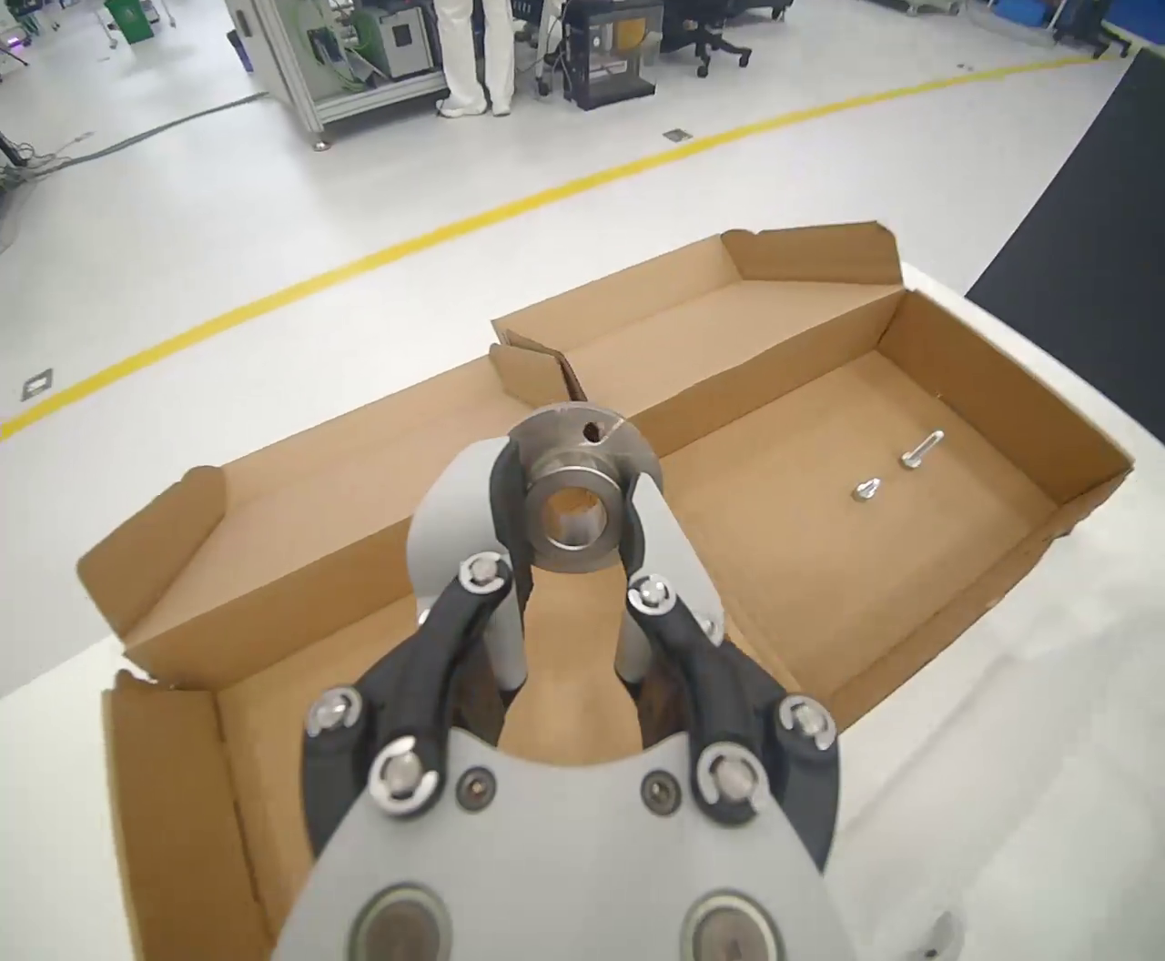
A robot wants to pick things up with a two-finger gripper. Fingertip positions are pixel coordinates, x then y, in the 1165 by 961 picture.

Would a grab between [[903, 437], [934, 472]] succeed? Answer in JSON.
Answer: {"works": true}

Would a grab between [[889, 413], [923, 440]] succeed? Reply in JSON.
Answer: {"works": false, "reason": "finger_hits_object"}

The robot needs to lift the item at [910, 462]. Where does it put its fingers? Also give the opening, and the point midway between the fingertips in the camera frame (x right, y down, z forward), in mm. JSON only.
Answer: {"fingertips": [[902, 440], [927, 471]], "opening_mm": 32, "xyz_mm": [283, -25, 344]}

